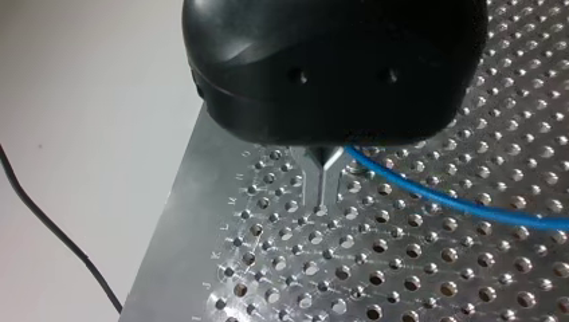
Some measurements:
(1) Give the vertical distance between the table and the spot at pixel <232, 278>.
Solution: approximately 0.0 centimeters
